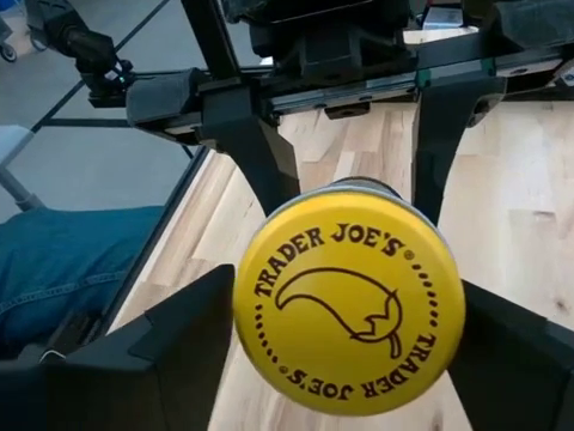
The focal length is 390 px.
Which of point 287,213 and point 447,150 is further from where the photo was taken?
point 447,150

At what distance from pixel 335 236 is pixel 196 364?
0.121 ft

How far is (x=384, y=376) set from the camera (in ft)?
0.256

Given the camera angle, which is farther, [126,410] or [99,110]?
[99,110]

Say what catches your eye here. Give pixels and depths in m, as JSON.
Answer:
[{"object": "yellow lid", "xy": [349, 313], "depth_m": 0.076}]

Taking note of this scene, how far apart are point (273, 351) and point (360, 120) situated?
18.34 inches

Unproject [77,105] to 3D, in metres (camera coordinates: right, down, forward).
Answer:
(-1.306, -0.681, 2.432)

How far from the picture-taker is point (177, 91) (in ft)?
0.527

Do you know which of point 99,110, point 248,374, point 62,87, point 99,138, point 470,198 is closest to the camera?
point 248,374

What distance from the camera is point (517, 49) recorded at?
0.440 feet

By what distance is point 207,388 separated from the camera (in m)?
0.083

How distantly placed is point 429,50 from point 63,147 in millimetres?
2381

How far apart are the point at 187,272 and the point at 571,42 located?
0.374m

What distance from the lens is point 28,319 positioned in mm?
644

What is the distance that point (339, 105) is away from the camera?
0.574 ft

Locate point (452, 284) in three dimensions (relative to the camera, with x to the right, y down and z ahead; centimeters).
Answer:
(3.2, 1.3, 7.4)

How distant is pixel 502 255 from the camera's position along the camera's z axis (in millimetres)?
345

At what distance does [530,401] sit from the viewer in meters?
0.065
